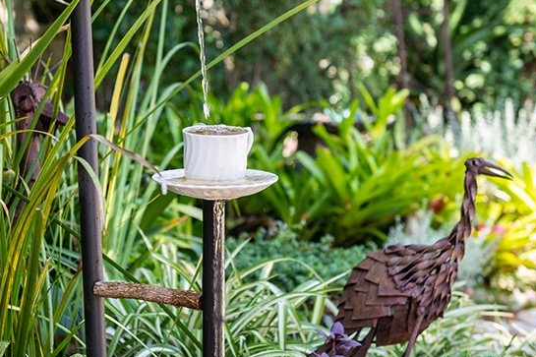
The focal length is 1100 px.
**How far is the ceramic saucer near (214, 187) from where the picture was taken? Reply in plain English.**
1.23 meters from the camera.

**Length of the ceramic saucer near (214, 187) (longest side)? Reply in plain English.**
0.14 meters or so.

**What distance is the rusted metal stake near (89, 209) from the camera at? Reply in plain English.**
Depth: 1.39 meters.

